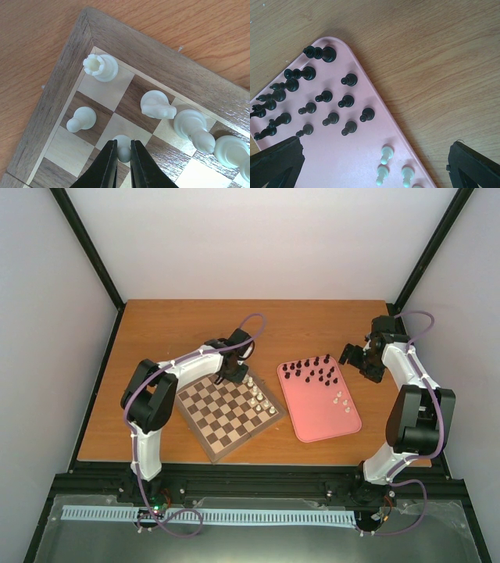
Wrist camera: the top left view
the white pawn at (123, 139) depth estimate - 10 centimetres.
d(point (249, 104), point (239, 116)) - 1 centimetre.
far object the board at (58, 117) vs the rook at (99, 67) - The board.
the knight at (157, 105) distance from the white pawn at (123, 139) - 4 centimetres.
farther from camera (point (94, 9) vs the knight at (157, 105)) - Point (94, 9).
